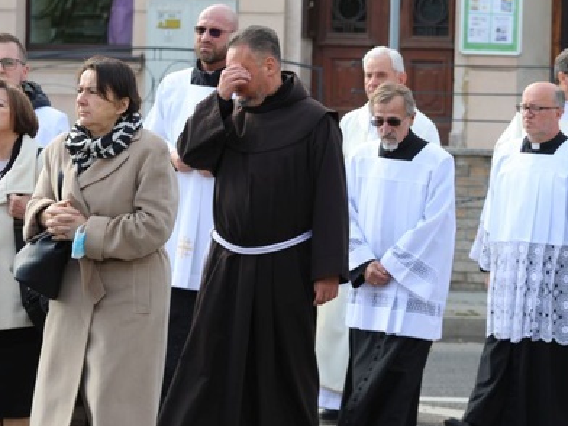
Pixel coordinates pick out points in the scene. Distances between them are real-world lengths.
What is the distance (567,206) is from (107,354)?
5.42 meters

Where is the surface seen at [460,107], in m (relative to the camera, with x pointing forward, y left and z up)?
(30.98, -1.64, 0.98)

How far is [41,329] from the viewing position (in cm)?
1404

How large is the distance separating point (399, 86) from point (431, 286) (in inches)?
40.4

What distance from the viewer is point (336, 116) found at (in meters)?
14.7

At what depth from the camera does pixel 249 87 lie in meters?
14.2

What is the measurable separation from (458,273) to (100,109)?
55.6 feet

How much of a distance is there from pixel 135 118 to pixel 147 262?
1.87 feet

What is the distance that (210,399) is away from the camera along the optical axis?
46.2ft

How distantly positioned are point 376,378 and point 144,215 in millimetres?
3655

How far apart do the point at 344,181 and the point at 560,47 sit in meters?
17.5

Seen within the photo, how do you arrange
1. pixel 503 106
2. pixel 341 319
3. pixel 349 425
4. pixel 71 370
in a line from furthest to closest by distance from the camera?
1. pixel 503 106
2. pixel 341 319
3. pixel 349 425
4. pixel 71 370

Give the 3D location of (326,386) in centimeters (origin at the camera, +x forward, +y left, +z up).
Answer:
(1863, -24, -97)

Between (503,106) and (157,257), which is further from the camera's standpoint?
(503,106)

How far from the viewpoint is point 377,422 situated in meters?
15.7

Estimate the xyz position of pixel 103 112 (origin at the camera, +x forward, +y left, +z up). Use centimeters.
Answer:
(1275, 69, 39)

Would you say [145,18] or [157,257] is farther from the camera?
[145,18]

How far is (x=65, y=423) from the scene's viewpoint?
1257 cm

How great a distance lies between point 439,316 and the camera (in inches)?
643

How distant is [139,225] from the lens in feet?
41.0

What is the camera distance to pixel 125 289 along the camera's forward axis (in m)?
12.7

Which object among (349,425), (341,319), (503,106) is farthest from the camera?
(503,106)

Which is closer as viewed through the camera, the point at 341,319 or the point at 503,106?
the point at 341,319
